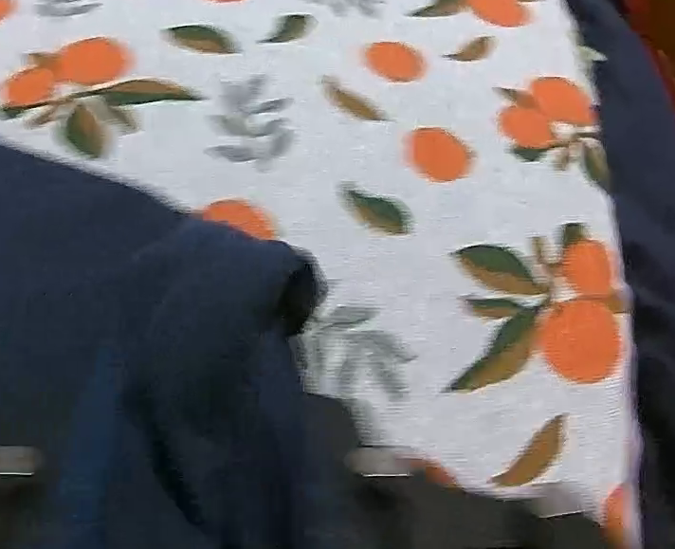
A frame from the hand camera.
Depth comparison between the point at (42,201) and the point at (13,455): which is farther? the point at (42,201)
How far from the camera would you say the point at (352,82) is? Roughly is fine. 18 cm
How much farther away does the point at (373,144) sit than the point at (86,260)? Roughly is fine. 4 cm
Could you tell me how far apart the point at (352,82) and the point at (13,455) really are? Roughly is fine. 15 cm
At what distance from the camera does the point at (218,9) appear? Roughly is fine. 19 cm
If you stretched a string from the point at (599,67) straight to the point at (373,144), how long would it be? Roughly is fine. 59 cm
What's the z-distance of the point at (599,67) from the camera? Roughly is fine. 63 cm
